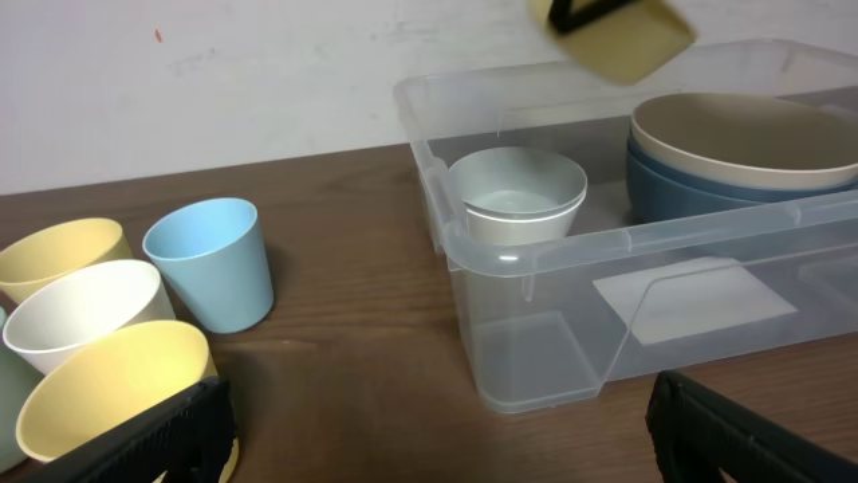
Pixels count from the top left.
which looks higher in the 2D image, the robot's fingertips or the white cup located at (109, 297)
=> The white cup located at (109, 297) is higher in the 2D image.
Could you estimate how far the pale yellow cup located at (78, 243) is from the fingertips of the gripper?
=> Measured at the fingertips, my distance to the pale yellow cup located at (78, 243) is 13.7 in.
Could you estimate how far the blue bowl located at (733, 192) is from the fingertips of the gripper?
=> Measured at the fingertips, my distance to the blue bowl located at (733, 192) is 12.1 in.
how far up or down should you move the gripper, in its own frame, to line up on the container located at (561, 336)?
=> The TCP, moving up or down in the gripper frame to center on the container located at (561, 336), needs to go 2.8 in down.
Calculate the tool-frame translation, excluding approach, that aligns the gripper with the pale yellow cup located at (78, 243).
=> Aligning the claw with the pale yellow cup located at (78, 243) in the end effector's frame takes 10.4 in to the left and 2.8 in down.
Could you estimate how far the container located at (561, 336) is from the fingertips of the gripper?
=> Measured at the fingertips, my distance to the container located at (561, 336) is 5.8 in.
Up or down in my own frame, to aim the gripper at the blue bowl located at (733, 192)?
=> For pointing at the blue bowl located at (733, 192), the required vertical shift in the end effector's frame is down.
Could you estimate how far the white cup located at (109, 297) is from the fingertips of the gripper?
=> Measured at the fingertips, my distance to the white cup located at (109, 297) is 11.1 in.
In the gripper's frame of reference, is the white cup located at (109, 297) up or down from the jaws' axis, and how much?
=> The TCP, moving up or down in the gripper's frame to center on the white cup located at (109, 297), needs to go 3.3 in down.
